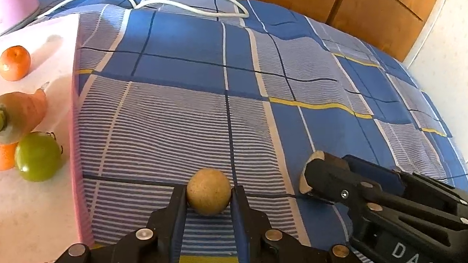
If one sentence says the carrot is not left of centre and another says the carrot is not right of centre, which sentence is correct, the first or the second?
the second
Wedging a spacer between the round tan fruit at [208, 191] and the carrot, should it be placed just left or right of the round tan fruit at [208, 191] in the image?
left
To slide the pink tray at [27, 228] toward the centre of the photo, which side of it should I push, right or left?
left
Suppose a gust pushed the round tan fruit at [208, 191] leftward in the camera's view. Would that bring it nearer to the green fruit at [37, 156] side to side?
yes
